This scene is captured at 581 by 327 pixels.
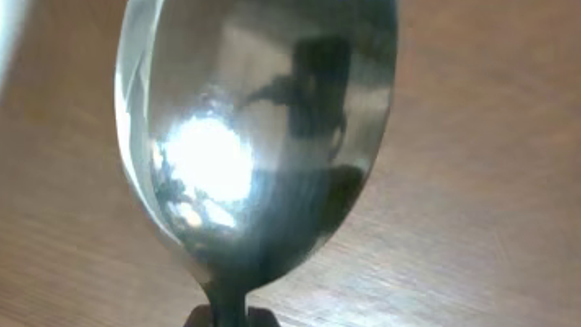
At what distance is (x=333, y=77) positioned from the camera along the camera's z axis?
3.24 inches

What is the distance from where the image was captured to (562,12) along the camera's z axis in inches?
6.69

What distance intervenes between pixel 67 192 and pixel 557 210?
16.6 cm

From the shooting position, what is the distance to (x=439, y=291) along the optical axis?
195 millimetres

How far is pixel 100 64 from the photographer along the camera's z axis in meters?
0.164

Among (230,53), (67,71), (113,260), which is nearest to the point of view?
(230,53)

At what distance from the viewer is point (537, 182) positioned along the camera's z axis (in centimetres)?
18.6

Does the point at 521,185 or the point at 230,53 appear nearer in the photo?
the point at 230,53

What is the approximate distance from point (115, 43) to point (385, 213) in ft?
0.348

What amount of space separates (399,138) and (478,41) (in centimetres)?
3.8

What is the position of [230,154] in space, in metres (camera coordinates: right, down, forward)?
(-0.010, -0.001, 0.085)

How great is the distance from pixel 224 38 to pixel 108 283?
13.6 centimetres

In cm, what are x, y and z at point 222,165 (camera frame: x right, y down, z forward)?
(-1.1, 0.0, 8.6)

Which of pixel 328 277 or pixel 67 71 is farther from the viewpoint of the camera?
pixel 328 277

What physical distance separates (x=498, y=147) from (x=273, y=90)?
12.2 centimetres

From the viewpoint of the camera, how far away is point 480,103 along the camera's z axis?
177 mm

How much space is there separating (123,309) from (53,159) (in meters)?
0.061

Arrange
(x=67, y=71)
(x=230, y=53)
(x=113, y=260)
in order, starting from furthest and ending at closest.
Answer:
(x=113, y=260) → (x=67, y=71) → (x=230, y=53)

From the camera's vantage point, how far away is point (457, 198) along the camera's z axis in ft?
0.609

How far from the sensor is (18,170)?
0.565 feet

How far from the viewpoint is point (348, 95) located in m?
0.084

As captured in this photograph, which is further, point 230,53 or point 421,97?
point 421,97

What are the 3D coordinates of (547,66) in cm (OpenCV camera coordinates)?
(8.0, -3.1, 17.5)
